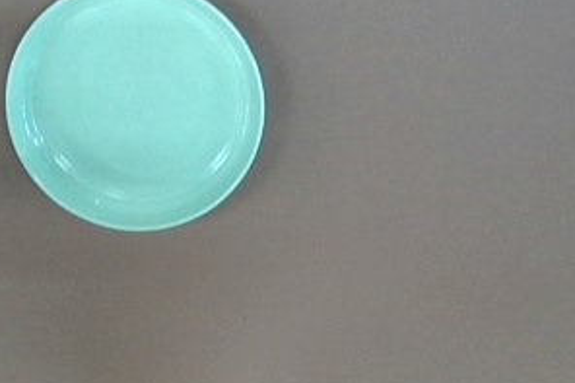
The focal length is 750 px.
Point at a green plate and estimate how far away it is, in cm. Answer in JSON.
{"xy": [133, 86], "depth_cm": 59.4}
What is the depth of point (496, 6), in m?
0.574
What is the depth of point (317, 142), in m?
0.608
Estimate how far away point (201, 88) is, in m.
0.593
